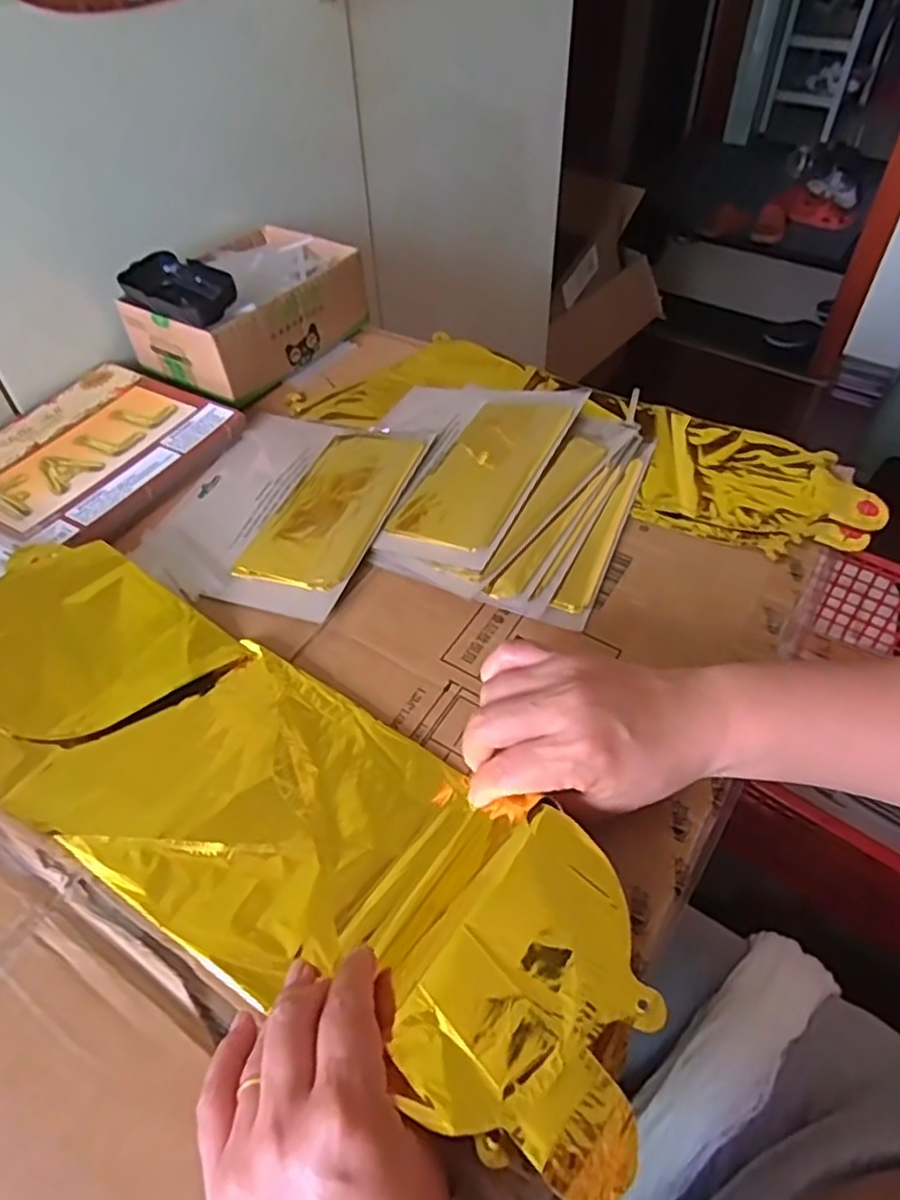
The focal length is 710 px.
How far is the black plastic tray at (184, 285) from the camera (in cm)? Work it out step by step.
Opposite edges: (121, 271), (229, 307)
Real size ≈ 9.3 cm
Size in the image = √((229 - 121)² + (307 - 271)²) = 114 px
Depth = focal length × real size / size in the image = 710 × 9.3 / 114 = 57.9 cm
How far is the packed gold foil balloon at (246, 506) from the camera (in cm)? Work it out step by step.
Opposite edges: (133, 558), (430, 437)
Real size ≈ 23.0 cm
Size in the image = √((430 - 133)² + (558 - 437)²) = 321 px
Depth = focal length × real size / size in the image = 710 × 23.0 / 321 = 50.9 cm
